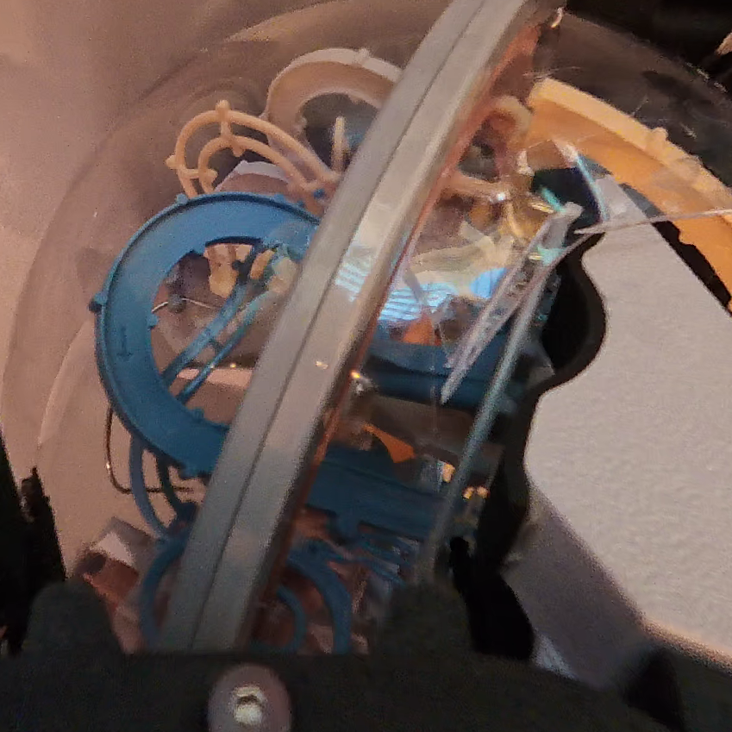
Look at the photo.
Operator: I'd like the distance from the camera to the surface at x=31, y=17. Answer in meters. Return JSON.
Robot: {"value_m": 0.180}
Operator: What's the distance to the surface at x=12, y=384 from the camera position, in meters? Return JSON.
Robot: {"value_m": 0.265}
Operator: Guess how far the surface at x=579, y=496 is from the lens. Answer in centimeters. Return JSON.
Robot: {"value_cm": 7.6}
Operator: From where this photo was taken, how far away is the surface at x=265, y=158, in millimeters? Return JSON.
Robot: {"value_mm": 113}
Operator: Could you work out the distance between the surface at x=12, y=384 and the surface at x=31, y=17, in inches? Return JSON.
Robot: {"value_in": 5.8}
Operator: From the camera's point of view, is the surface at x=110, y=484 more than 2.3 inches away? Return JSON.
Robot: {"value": true}
